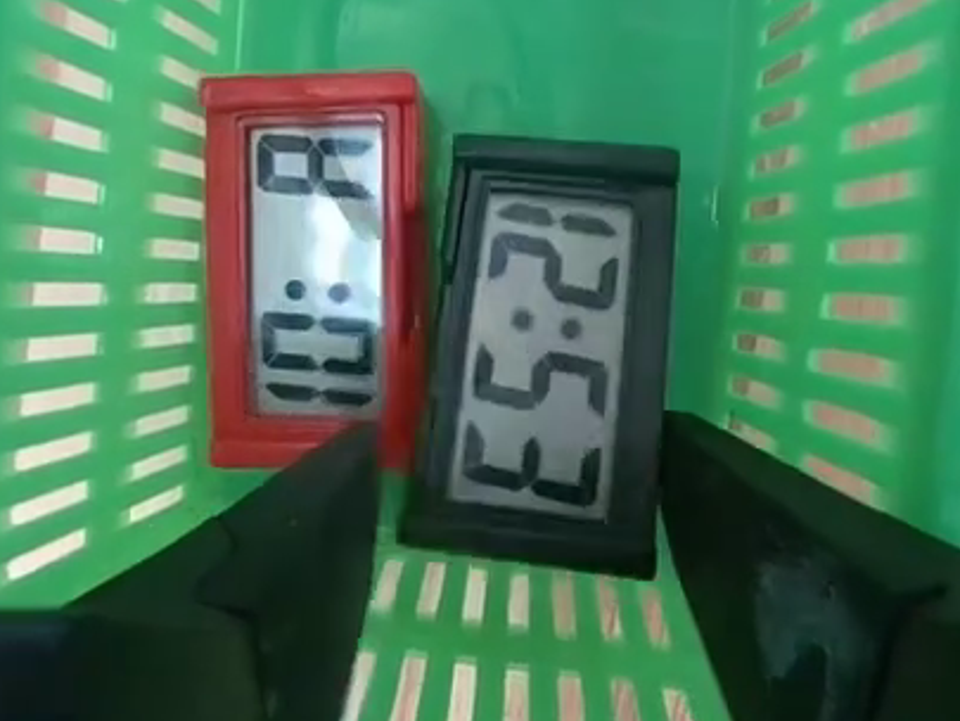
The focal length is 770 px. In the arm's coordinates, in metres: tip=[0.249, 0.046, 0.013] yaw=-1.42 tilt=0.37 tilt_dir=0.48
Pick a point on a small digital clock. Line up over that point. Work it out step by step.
Small digital clock: at (534, 485)
Spot straight below the gripper: (528, 446)
Offset right in the image ≈ 0.000 m
Offset up in the image ≈ -0.004 m
Image right, in the arm's axes = (cos(yaw), sin(yaw)) = (cos(-1.42), sin(-1.42)) = (0.150, -0.989)
Image up, in the arm's axes = (-sin(yaw), cos(yaw)) = (0.989, 0.150)
Move = offset right × image right + offset up × image up = 0.000 × (0.150, -0.989) + (-0.004) × (0.989, 0.150) = (-0.004, -0.001) m
New position = tip + move = (0.249, 0.046) + (-0.004, -0.001) = (0.245, 0.045) m
Distance to move = √((-0.004)² + (-0.001)²) = 0.004 m
Lined up before moving (within 0.02 m)? 0.004 < 0.02, so yes
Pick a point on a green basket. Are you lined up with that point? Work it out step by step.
Green basket: at (776, 24)
Spot straight below the gripper: (528, 446)
Offset right in the image ≈ 0.038 m
Offset up in the image ≈ 0.063 m
Image right, in the arm's axes = (cos(yaw), sin(yaw)) = (cos(-1.42), sin(-1.42)) = (0.150, -0.989)
Image up, in the arm's axes = (-sin(yaw), cos(yaw)) = (0.989, 0.150)
Move = offset right × image right + offset up × image up = 0.038 × (0.150, -0.989) + 0.063 × (0.989, 0.150) = (0.068, -0.028) m
New position = tip + move = (0.249, 0.046) + (0.068, -0.028) = (0.317, 0.018) m
Distance to move = √(0.068² + (-0.028)²) = 0.074 m
Lined up (within 0.02 m)? 0.074 ≥ 0.02, so no
